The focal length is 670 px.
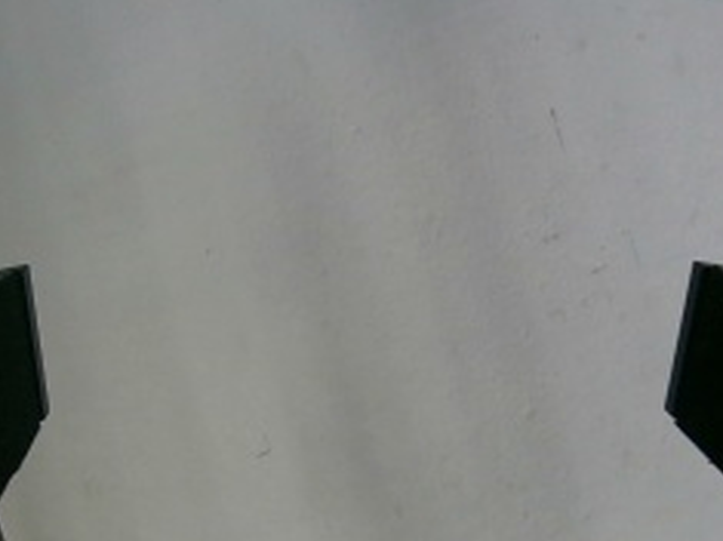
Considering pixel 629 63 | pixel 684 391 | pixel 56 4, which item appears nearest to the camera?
pixel 684 391

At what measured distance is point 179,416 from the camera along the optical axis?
0.773 feet

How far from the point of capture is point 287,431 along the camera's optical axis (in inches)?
9.48

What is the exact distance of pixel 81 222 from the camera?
0.229m

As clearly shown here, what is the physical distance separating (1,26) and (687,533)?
1.013 feet

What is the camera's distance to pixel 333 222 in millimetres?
240

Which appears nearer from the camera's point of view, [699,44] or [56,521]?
[56,521]

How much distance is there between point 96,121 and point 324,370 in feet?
0.397

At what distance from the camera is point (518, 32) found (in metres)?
0.246

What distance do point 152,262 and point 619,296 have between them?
0.169m

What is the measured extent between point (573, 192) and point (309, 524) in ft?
0.502

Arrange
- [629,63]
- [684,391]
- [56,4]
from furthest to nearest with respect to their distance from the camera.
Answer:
[629,63] > [56,4] > [684,391]

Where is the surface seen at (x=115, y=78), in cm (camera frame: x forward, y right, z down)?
(22.8, -8.8, -6.9)

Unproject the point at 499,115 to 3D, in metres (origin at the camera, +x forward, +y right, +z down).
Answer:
(0.246, 0.049, -0.056)

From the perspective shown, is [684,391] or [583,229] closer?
[684,391]

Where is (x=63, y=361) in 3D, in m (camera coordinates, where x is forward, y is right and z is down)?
(0.230, -0.107, 0.033)

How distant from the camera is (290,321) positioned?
0.239 m

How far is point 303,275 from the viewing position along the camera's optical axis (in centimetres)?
23.9

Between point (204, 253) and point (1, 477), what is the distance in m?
0.155

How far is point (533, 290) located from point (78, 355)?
16.5cm

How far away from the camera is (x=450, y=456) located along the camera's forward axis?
0.815ft

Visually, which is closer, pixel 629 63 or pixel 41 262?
pixel 41 262

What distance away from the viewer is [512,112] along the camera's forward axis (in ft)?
0.810
